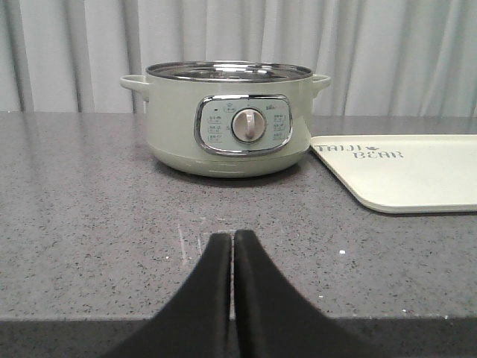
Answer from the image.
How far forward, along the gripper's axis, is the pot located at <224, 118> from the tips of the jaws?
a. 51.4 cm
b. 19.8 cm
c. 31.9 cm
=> c.
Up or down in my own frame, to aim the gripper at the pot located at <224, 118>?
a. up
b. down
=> b.
